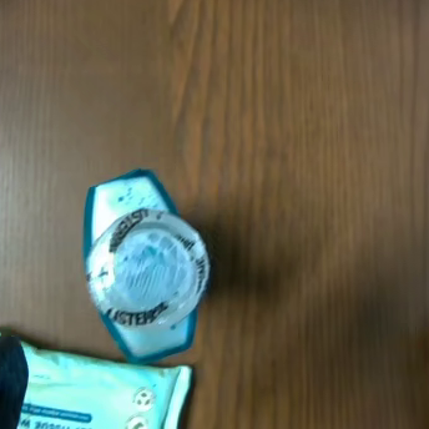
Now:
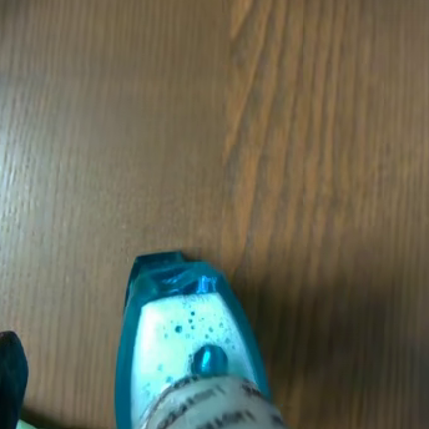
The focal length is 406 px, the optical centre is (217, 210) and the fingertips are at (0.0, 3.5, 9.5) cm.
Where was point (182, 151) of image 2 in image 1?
[137, 119]
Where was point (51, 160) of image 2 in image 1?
[29, 135]
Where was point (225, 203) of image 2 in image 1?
[177, 160]
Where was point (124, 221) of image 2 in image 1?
[94, 180]
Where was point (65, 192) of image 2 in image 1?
[43, 160]
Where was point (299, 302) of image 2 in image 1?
[247, 236]
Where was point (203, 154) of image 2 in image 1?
[155, 120]
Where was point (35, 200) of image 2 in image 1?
[19, 167]
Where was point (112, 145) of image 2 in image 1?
[79, 119]
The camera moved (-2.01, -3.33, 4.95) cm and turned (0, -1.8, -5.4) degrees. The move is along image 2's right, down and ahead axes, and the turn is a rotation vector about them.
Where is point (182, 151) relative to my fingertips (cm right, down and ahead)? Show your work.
Same point in image 1: (137, 119)
Lens distortion: small
With the camera's turn undone = (137, 119) rotated by (0, 1.8, 5.4) degrees = (159, 113)
Disparity in y = 113 - 151 = -38 px
Pixels from centre = 113 - 210 = -97 px
Depth = (focal length × move down - pixels from centre × move ahead) / disparity = (406 × (-3.33) - (-97) × 4.95) / (-38) = (-1351.98 - (-480.15)) / (-38) = -871.83 / (-38) = 22.9 cm
Right of the camera = (x - centre x) × depth / focal length = (182 - 217) × 22.9 / 406 = -2.0 cm
Down from the camera = (y - centre y) × depth / focal length = (151 - 210) × 22.9 / 406 = -3.3 cm
Offset = (right, down, depth) - fingertips = (-2.0, -3.3, 22.9) - (0.0, 3.5, 9.5) = (-2.0, -6.8, 13.4) cm
Between the fingers? no
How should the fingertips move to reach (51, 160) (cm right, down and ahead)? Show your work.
Same point in image 1: (29, 135)
Lens distortion: small
With the camera's turn undone = (29, 135) rotated by (0, 1.8, 5.4) degrees = (52, 119)
Disparity in y = 119 - 160 = -41 px
Pixels from centre = 119 - 210 = -91 px
Depth = (focal length × move down - pixels from centre × move ahead) / disparity = (406 × (-3.33) - (-91) × 4.95) / (-41) = (-1351.98 - (-450.45)) / (-41) = -901.53 / (-41) = 22.0 cm
Right of the camera = (x - centre x) × depth / focal length = (51 - 217) × 22.0 / 406 = -9.0 cm
Down from the camera = (y - centre y) × depth / focal length = (160 - 210) × 22.0 / 406 = -2.7 cm
Offset = (right, down, depth) - fingertips = (-9.0, -2.7, 22.0) - (0.0, 3.5, 9.5) = (-9.0, -6.2, 12.5) cm
Between the fingers? no
